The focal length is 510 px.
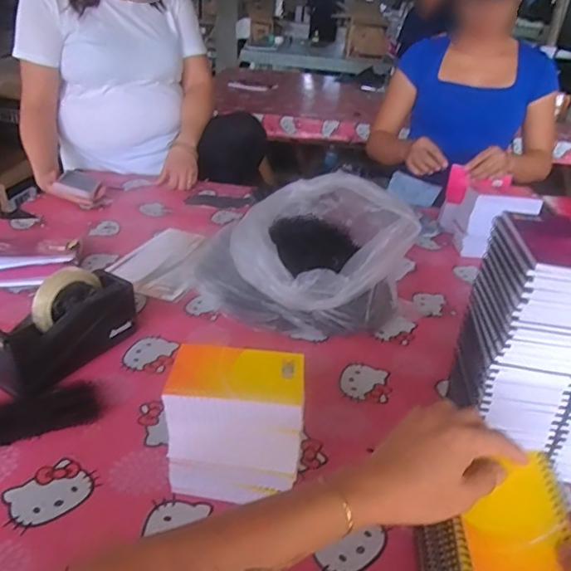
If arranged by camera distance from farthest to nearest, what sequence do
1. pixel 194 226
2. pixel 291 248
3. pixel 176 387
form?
pixel 194 226
pixel 291 248
pixel 176 387

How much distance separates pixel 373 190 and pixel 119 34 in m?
0.977

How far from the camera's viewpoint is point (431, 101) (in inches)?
55.33

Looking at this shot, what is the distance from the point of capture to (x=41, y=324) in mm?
682

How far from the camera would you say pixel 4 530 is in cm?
51.5

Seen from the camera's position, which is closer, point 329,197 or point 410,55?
point 329,197

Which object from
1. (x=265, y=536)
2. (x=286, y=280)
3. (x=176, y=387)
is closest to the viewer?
(x=265, y=536)

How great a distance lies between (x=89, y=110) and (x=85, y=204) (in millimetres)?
339

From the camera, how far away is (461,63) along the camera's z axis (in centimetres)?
134.2

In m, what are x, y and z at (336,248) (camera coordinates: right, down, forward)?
(0.087, -0.063, 0.874)

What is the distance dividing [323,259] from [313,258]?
0.017m

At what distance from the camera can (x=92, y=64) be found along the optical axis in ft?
4.669

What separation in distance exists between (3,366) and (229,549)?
18.53 inches

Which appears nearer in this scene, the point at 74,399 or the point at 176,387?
the point at 176,387

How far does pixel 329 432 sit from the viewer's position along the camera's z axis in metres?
0.657

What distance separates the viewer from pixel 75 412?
2.138 feet

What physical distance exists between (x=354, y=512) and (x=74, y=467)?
0.369 meters

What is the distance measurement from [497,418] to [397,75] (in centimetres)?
112.2

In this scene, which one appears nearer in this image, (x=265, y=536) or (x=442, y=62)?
(x=265, y=536)

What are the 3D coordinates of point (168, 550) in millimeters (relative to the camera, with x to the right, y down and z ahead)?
(-75, 170, 328)

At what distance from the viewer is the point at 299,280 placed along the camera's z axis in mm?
769

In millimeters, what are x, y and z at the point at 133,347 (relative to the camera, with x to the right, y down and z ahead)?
(-233, 95, 782)

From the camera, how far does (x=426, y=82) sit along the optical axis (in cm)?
138.8
